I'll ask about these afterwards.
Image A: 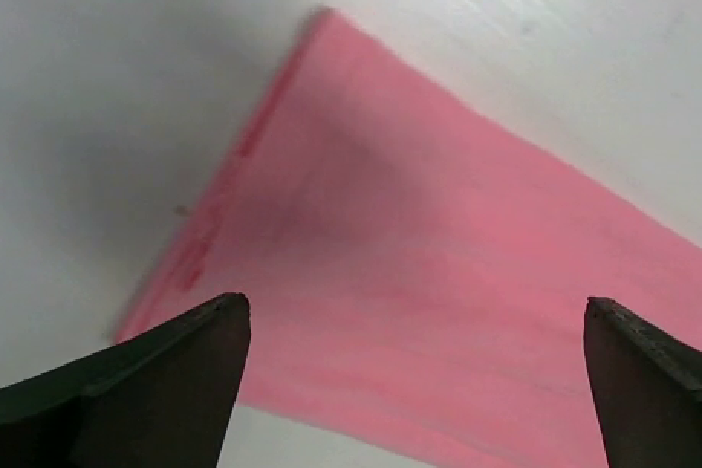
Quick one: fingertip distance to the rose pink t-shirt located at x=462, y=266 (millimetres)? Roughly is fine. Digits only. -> 134
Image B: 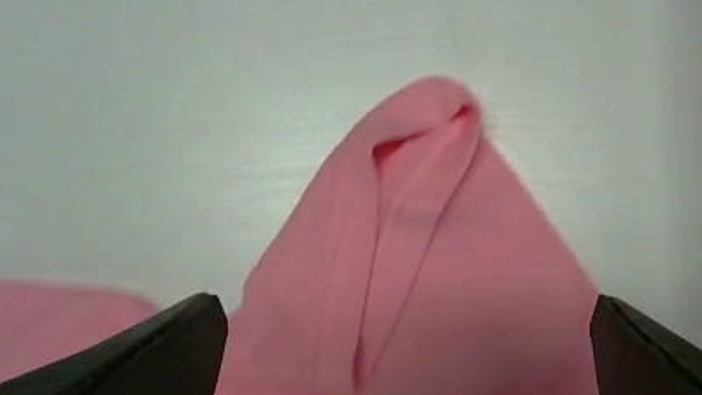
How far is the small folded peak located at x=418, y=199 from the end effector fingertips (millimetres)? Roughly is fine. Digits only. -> 171
